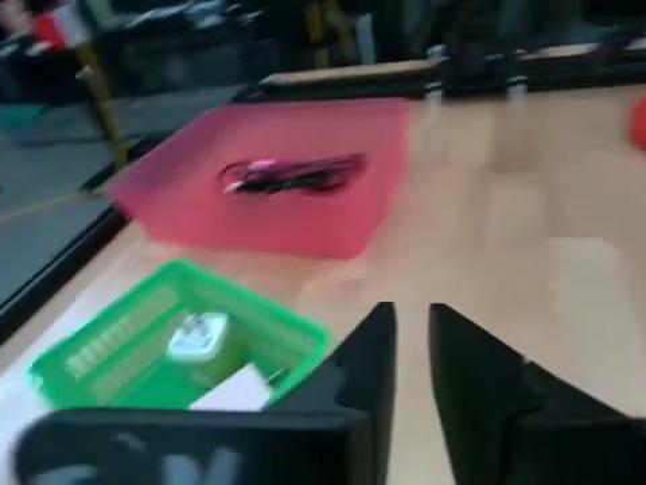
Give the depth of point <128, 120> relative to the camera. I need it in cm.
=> About 341.8 cm.
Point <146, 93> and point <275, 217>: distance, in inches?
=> 149.6 in
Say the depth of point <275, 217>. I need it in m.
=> Close to 0.359 m.
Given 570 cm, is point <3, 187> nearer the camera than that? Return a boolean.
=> True
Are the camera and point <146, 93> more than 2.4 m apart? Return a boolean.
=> True
